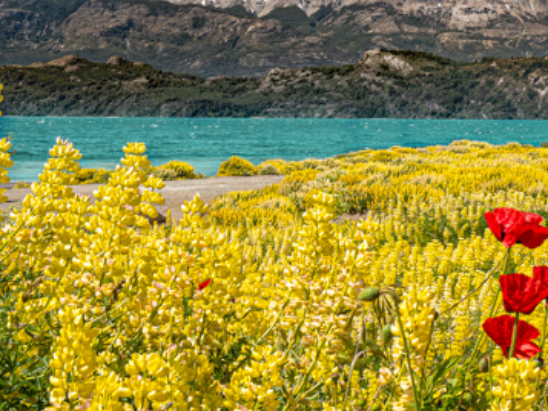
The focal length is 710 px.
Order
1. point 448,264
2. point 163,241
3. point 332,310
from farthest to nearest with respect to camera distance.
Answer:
point 448,264 → point 163,241 → point 332,310

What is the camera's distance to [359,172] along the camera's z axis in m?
15.3

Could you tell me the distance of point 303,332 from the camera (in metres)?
2.23

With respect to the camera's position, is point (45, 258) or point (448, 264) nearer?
point (45, 258)

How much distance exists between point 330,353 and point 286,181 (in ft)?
42.8

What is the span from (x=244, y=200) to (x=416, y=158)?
834 centimetres

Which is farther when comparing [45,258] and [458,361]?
[45,258]

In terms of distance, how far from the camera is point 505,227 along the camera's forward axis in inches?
89.9

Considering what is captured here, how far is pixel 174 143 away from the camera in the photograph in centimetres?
7539

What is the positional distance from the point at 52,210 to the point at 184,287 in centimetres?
76

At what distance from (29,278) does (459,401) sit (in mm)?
1754

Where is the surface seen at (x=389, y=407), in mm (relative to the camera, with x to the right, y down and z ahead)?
(300, 512, 1811)

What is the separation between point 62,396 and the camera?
171 cm

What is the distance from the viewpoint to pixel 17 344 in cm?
257

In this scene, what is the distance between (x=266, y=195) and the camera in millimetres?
13445

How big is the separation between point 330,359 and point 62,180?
4.41 ft

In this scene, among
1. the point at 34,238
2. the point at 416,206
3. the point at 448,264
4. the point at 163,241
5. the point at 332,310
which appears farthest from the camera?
the point at 416,206

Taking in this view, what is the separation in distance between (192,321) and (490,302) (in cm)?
260

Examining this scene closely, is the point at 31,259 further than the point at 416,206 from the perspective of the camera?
No

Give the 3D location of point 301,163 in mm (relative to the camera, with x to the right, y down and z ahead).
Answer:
(951, -1305, 21935)

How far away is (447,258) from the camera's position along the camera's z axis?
638 cm

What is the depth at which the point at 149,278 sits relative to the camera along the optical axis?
239cm

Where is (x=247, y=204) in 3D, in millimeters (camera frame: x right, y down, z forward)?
(-368, -25, 12472)
